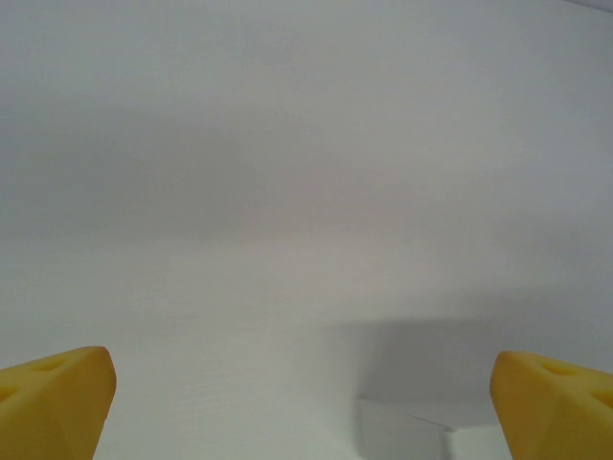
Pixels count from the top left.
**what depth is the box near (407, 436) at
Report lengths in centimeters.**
About 22.8 centimetres.

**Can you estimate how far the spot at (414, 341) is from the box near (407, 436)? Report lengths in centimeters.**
About 10.2 centimetres.

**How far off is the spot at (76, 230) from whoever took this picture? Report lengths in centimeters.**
About 25.8 centimetres.

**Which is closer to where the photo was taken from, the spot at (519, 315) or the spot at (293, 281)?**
The spot at (293, 281).

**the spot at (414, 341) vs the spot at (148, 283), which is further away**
The spot at (414, 341).

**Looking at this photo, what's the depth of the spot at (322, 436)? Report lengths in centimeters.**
About 27.3 centimetres.

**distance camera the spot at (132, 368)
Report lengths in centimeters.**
About 24.7 centimetres.

